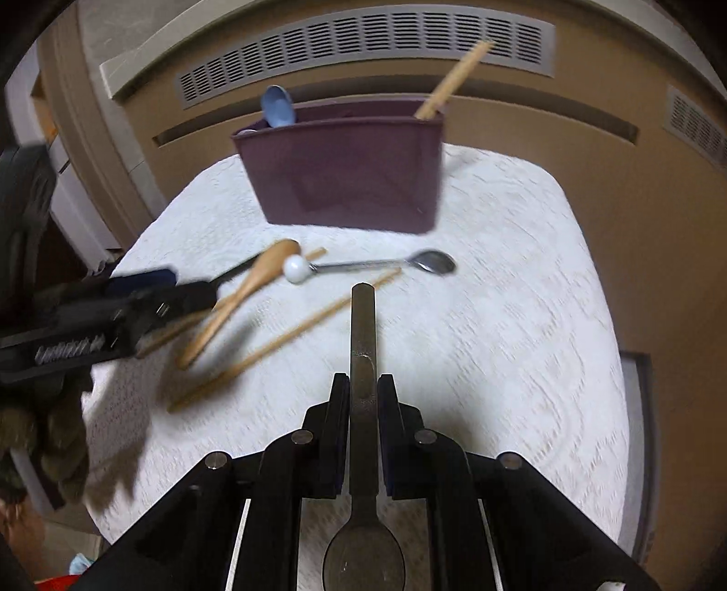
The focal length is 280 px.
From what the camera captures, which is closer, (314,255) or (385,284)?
(385,284)

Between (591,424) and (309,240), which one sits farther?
(309,240)

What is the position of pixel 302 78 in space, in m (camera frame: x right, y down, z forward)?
(-0.087, -0.314, 0.312)

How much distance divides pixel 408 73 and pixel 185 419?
17.12 inches

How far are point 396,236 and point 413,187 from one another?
51 mm

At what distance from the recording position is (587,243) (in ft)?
1.215

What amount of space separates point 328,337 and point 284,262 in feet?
0.259

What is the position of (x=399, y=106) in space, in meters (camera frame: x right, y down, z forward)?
(0.033, -0.176, 0.219)

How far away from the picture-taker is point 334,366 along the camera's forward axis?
0.174 m

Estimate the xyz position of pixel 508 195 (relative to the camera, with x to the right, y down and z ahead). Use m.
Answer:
(0.161, -0.113, 0.271)

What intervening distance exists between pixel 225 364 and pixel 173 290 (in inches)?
3.10

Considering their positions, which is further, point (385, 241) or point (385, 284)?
point (385, 241)

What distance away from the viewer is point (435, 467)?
63 mm

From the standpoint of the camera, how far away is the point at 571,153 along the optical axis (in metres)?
0.279

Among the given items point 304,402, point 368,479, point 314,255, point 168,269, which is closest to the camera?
point 368,479

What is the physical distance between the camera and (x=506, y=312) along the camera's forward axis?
0.182 meters

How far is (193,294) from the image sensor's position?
13.6cm

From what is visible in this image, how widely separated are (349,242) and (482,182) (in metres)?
0.175

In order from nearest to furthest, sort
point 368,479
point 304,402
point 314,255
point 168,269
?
point 368,479, point 304,402, point 168,269, point 314,255

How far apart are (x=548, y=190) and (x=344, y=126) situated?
257 millimetres

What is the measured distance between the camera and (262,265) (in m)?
0.228

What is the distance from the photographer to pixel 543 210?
9.87 inches

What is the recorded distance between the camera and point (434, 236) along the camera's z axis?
0.239 meters
